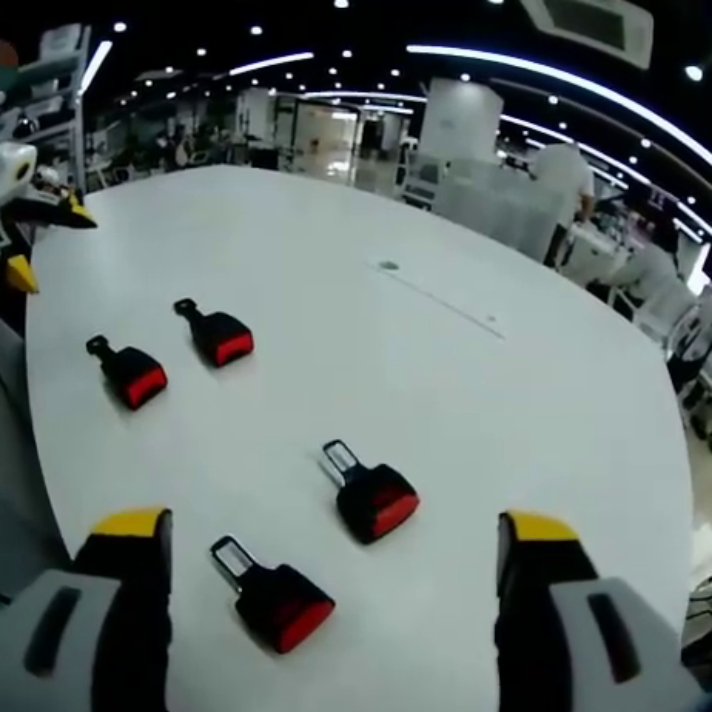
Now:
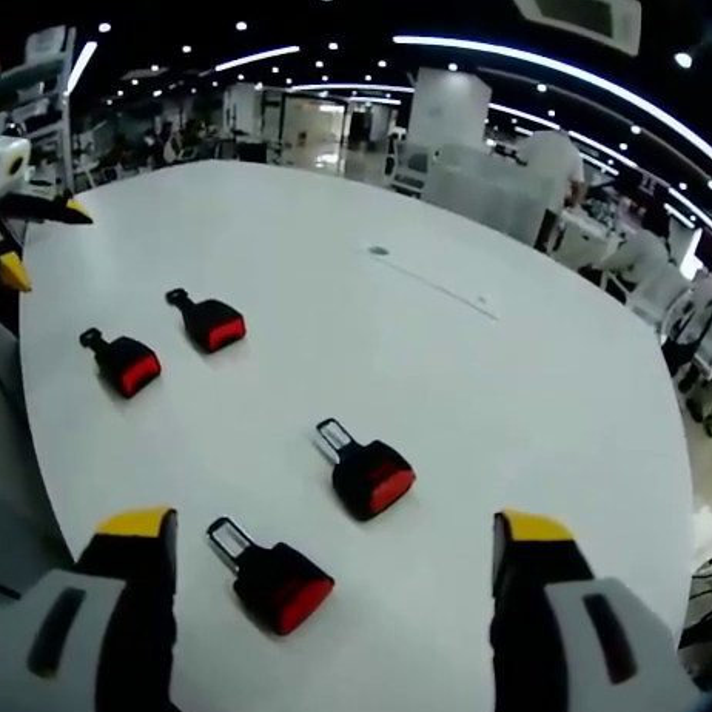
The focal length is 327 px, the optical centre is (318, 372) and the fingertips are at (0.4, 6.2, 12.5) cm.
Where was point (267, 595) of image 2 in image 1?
[268, 615]
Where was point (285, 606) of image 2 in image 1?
[286, 626]
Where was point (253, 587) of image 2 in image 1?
[255, 607]
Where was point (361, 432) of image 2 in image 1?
[366, 455]
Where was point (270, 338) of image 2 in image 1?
[277, 353]
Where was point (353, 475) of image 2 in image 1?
[358, 498]
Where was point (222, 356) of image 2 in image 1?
[229, 371]
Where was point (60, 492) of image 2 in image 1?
[64, 499]
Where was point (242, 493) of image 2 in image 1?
[247, 510]
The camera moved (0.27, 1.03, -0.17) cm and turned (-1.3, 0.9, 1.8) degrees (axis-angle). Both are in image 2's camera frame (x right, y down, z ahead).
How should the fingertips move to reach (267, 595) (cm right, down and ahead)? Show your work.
In image 1: (268, 615)
Lens distortion: too large to triangulate
Estimated depth: about 15.5 cm
Right of the camera: about -2.9 cm
Down from the camera: about 12.9 cm
From the fingertips = (right, down, depth) - fingertips = (-2.9, 12.9, 15.5) - (0.4, 6.2, 12.5) = (-3.3, 6.7, 3.0) cm
Would the fingertips close on that exact spot? no
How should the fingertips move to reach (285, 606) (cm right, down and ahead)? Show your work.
In image 1: (286, 626)
Lens distortion: too large to triangulate
Estimated depth: about 15.0 cm
Right of the camera: about -1.8 cm
Down from the camera: about 13.2 cm
From the fingertips = (right, down, depth) - fingertips = (-1.8, 13.2, 15.0) - (0.4, 6.2, 12.5) = (-2.2, 7.0, 2.5) cm
Would the fingertips close on that exact spot? no
